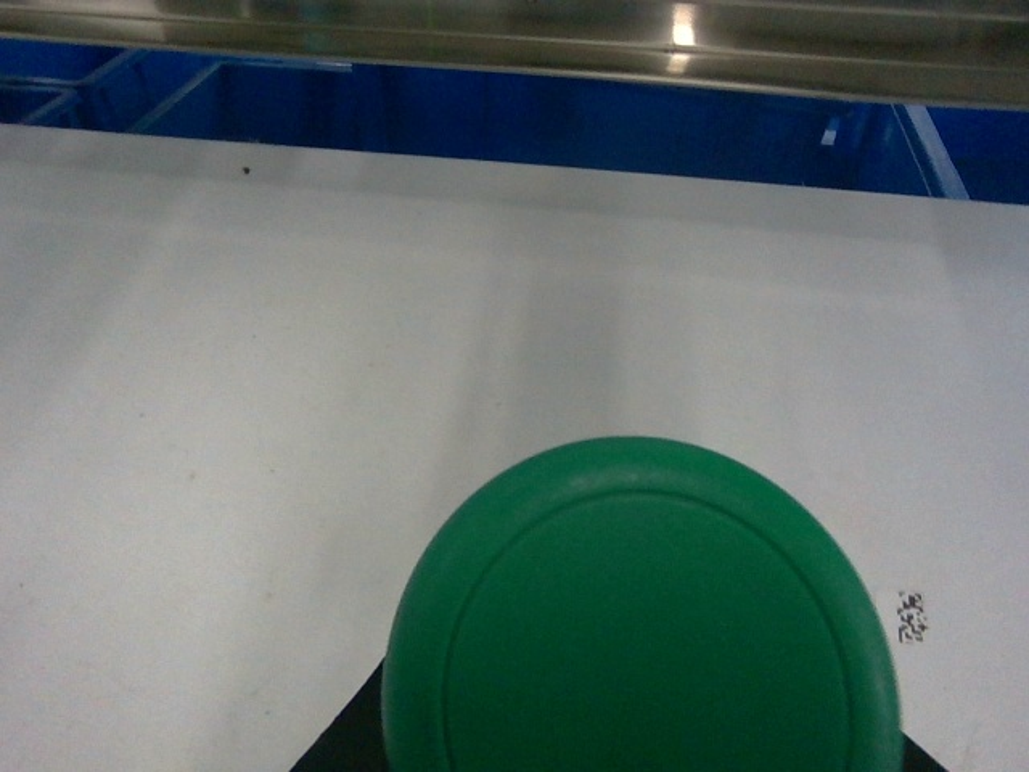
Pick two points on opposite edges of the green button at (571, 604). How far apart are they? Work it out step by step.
Real size ~ 5.1 cm
Opposite edges: (399, 604), (872, 604)
Apparent size = 872 - 399 = 473 px
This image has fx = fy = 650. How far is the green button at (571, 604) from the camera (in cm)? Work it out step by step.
Depth = focal length * real size / apparent size = 650 * 5.1 / 473 = 7.0 cm
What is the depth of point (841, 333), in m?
0.306
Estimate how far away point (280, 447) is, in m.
0.276
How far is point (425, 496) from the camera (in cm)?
26.2
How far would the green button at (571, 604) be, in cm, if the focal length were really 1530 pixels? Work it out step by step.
Depth = focal length * real size / apparent size = 1530 * 5.1 / 473 = 16.5 cm
